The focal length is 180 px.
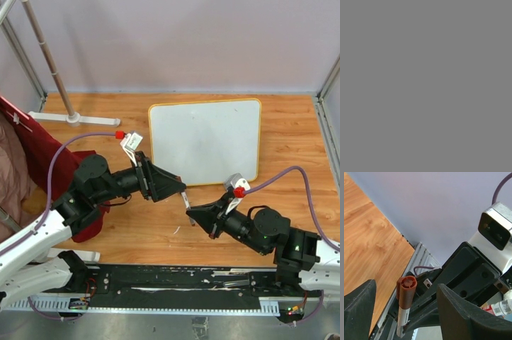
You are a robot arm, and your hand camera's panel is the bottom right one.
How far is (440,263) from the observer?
870mm

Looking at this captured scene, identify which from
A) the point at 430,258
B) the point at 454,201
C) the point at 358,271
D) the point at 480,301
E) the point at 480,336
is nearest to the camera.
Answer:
the point at 480,336

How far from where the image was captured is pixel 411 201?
73.7 centimetres

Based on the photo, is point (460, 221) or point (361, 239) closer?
point (361, 239)

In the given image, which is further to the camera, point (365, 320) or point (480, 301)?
point (480, 301)

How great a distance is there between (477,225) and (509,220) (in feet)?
1.82

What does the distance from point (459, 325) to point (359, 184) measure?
0.80 meters

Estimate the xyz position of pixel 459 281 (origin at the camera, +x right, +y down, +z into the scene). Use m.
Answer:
(0.037, 0.030, 0.224)

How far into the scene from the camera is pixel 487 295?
0.24 meters

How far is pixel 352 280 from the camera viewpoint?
0.45 meters

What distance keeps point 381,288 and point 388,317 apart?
8.4cm

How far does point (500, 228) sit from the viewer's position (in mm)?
202

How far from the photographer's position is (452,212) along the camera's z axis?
2.399 ft

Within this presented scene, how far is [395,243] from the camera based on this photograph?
675 millimetres

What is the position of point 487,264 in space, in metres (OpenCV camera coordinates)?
(0.069, 0.011, 0.222)

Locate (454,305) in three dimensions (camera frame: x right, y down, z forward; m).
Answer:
(0.013, 0.026, 0.095)

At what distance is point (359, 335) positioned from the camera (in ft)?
0.32

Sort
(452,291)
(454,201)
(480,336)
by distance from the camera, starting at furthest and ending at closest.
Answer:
1. (454,201)
2. (452,291)
3. (480,336)

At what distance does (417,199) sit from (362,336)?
2.242 ft

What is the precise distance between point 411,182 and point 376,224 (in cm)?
21.4

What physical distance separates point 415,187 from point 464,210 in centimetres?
20.7

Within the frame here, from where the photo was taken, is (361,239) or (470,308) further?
(361,239)

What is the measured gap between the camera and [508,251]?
22.2 cm
